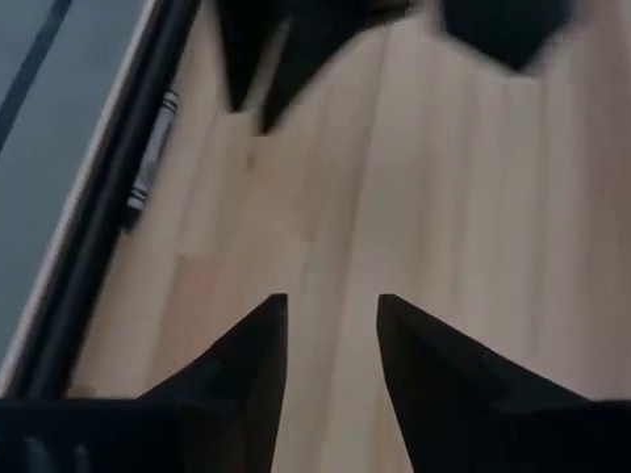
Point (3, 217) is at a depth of 24.2 centimeters.
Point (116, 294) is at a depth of 22.5 centimeters.
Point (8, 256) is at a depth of 23.1 centimeters.
